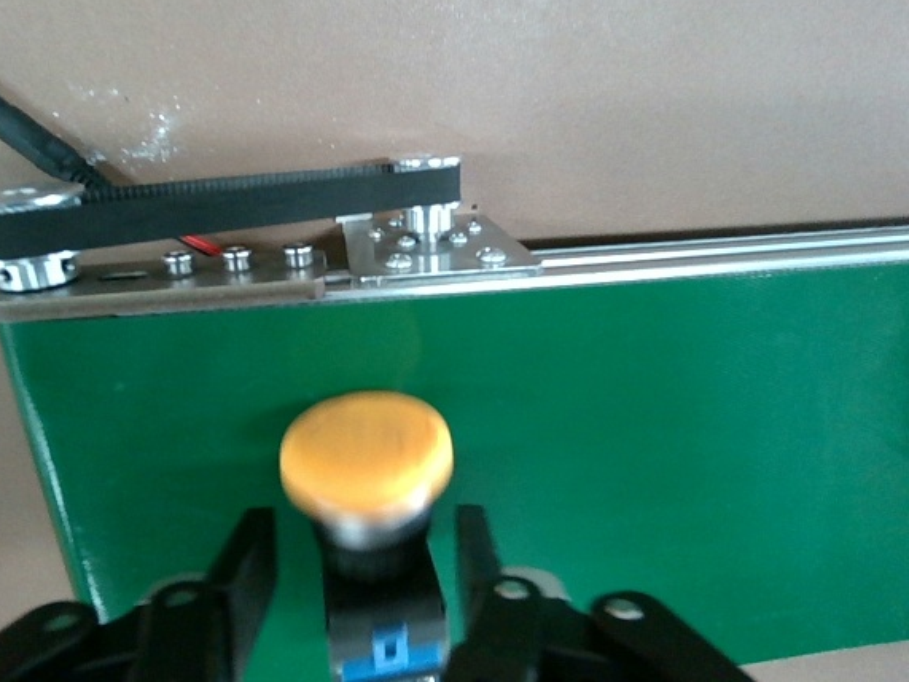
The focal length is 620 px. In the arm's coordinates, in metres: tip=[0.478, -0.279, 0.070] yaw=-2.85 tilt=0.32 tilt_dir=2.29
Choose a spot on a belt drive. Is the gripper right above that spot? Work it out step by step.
Belt drive: pixel (210, 204)
Spot straight below the gripper: (365, 539)
Error right in the image ≈ -0.031 m
Error up in the image ≈ 0.087 m
Image right, in the arm's axes = (cos(yaw), sin(yaw)) = (cos(-2.85), sin(-2.85)) = (-0.958, -0.287)
Image up, in the arm's axes = (-sin(yaw), cos(yaw)) = (0.287, -0.958)
Move = error right * image right + error up * image up = -0.031 * (-0.958, -0.287) + 0.087 * (0.287, -0.958) = (0.055, -0.074) m
Goal = tip + move = (0.478, -0.279) + (0.055, -0.074) = (0.533, -0.353) m
Distance to move = sqrt(0.055^2 + (-0.074)^2) = 0.092 m
Lined up (within 0.02 m)? 0.092 >= 0.02, so no
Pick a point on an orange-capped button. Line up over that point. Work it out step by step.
Orange-capped button: pixel (365, 458)
Spot straight below the gripper: (365, 539)
Error right in the image ≈ 0.001 m
Error up in the image ≈ 0.034 m
Image right, in the arm's axes = (cos(yaw), sin(yaw)) = (cos(-2.85), sin(-2.85)) = (-0.958, -0.287)
Image up, in the arm's axes = (-sin(yaw), cos(yaw)) = (0.287, -0.958)
Move = error right * image right + error up * image up = 0.001 * (-0.958, -0.287) + 0.034 * (0.287, -0.958) = (0.009, -0.033) m
Goal = tip + move = (0.478, -0.279) + (0.009, -0.033) = (0.487, -0.312) m
Distance to move = sqrt(0.009^2 + (-0.033)^2) = 0.034 m
Lined up before moving (within 0.02 m)? 0.034 >= 0.02, so no
